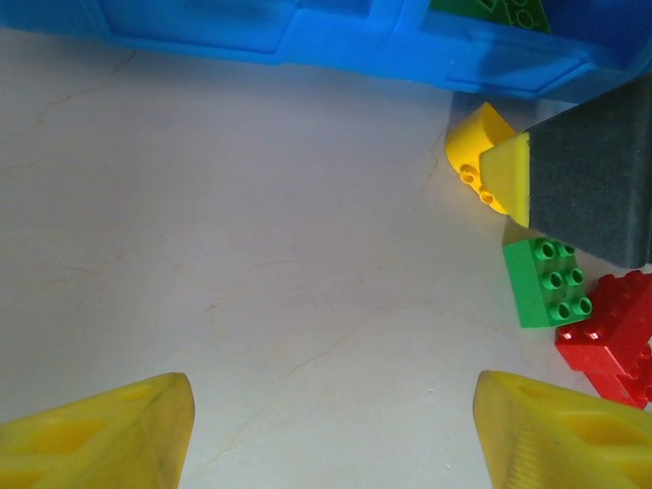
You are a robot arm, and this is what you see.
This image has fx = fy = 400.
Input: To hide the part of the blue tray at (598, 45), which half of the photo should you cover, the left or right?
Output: right
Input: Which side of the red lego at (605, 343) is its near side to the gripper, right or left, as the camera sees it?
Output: left
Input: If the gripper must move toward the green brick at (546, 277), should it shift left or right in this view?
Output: right
